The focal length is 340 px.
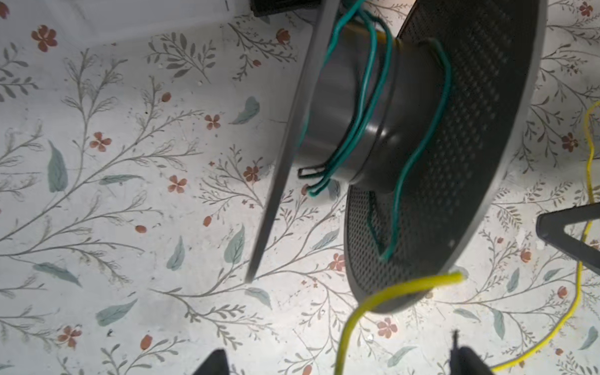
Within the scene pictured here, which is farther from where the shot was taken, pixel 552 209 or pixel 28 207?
pixel 552 209

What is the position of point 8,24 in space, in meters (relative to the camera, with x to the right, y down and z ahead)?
(-0.209, -0.111, 0.268)

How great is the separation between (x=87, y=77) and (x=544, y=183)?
0.41 m

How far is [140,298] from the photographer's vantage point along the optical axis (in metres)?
0.29

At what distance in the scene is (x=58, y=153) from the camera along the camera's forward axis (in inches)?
10.86

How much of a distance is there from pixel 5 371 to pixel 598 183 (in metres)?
0.54

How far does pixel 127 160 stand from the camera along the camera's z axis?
0.28 metres

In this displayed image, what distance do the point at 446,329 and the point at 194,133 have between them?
0.915 ft

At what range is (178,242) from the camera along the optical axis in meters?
0.29

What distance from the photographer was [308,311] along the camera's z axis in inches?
11.71

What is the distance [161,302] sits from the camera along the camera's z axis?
0.944 ft

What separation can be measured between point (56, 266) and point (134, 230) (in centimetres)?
5.9

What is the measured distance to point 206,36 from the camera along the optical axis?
0.28 metres

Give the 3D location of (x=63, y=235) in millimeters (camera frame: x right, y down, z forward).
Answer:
(-176, 33, 280)

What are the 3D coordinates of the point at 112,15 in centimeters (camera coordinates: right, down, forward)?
(-12.2, -10.7, 23.6)

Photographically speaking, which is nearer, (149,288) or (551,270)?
(149,288)

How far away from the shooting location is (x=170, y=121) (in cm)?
28.0

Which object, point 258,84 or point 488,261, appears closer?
point 258,84

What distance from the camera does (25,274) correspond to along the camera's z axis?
279 millimetres

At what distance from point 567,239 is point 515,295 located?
0.443ft

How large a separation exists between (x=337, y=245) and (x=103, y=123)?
0.21 metres
